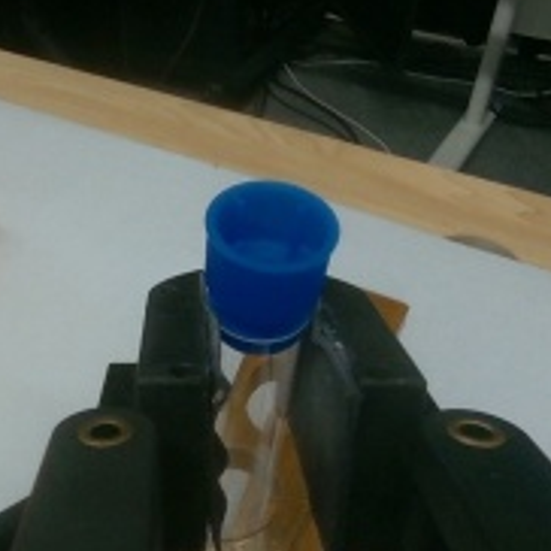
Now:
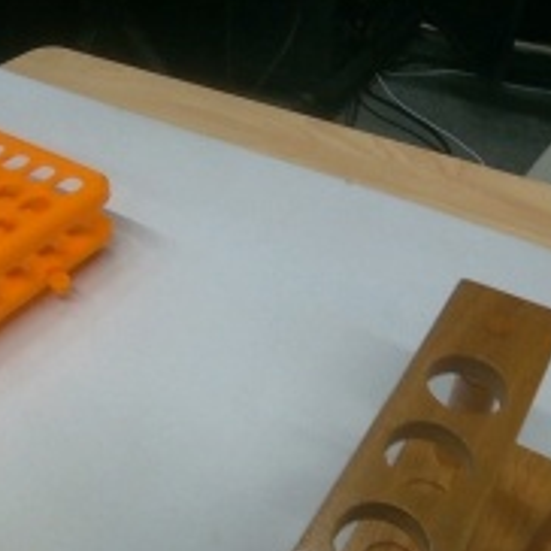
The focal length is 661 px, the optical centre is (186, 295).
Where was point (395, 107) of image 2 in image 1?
[303, 97]
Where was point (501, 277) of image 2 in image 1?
[370, 262]
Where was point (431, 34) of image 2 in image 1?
[336, 24]
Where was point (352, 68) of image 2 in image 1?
[259, 57]
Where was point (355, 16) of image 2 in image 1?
[259, 5]
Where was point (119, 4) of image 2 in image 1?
out of view
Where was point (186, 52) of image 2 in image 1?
[88, 43]
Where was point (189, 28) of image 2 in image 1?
[90, 17]
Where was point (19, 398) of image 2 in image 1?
out of view
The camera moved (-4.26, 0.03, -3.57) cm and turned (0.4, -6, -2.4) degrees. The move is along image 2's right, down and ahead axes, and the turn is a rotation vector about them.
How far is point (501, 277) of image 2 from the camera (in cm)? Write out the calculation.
In image 1: (370, 262)
Lens distortion: small
Without the rotation = (370, 262) rotated by (-0.4, 6, 2.4) degrees = (448, 275)
Disparity in x = 448 - 501 = -53 px
Pixels from centre = 448 - 186 = 262 px
Depth = (focal length * move right - pixels from centre * move ahead) / disparity = (661 * (-4.26) - 262 * (-3.57)) / (-53) = (-2815.86 - (-935.34)) / (-53) = -1880.52 / (-53) = 35.5 cm
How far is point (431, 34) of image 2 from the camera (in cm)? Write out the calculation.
In image 1: (336, 24)
Lens distortion: small
Without the rotation = (336, 24) rotated by (-0.4, 6, 2.4) degrees = (422, 29)
Disparity in x = 422 - 431 = -9 px, too small to triangulate
Estimated depth ~ 208.9 cm
